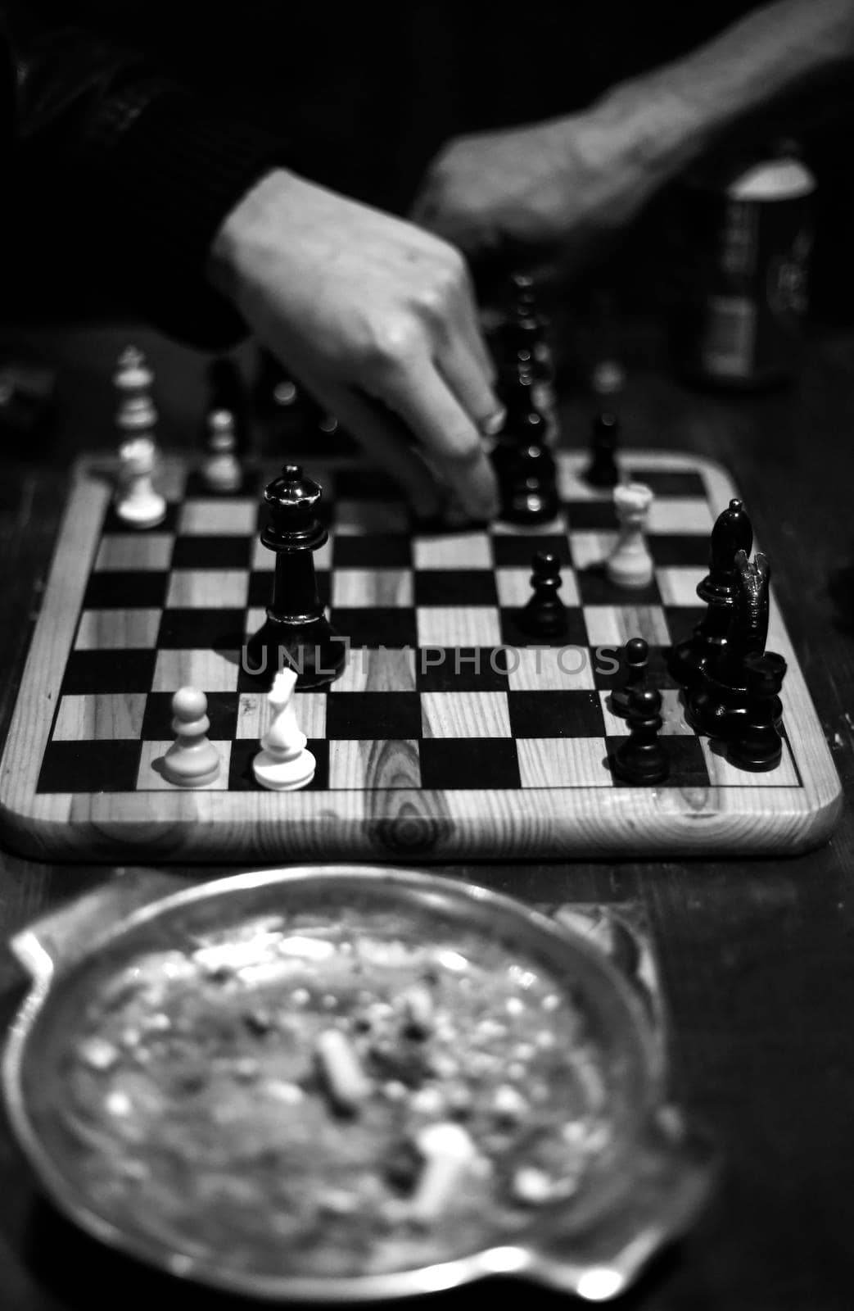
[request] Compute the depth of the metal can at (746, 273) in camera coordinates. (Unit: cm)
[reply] Looks like 114.3 centimetres.
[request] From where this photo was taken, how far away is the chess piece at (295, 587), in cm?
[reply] Roughly 89.4 centimetres.
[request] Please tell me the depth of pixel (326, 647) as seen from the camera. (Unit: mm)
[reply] Maybe 896 millimetres.
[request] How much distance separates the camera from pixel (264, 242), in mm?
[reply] Close to 986 millimetres.
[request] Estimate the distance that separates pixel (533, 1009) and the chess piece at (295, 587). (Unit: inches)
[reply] Somewhere around 9.6 inches.
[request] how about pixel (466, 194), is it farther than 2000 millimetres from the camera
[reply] no
